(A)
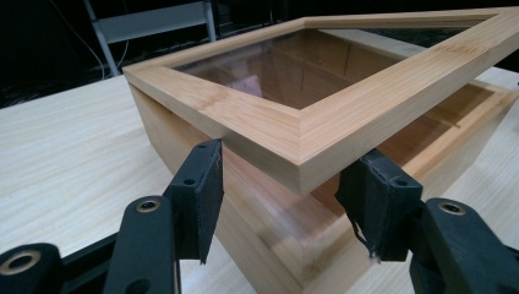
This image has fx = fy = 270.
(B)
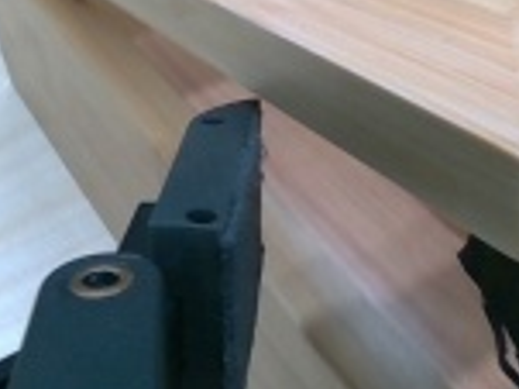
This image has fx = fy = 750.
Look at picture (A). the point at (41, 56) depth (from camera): 1.632 metres.
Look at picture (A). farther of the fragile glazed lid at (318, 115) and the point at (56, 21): The point at (56, 21).
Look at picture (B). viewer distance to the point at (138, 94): 0.164 metres.
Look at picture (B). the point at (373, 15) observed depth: 0.088 metres.
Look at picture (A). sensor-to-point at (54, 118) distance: 0.343 metres.
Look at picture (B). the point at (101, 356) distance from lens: 0.063 metres.
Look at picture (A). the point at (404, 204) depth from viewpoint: 0.070 metres.
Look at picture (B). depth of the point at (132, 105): 0.161 metres.
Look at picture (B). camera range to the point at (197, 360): 0.082 metres.
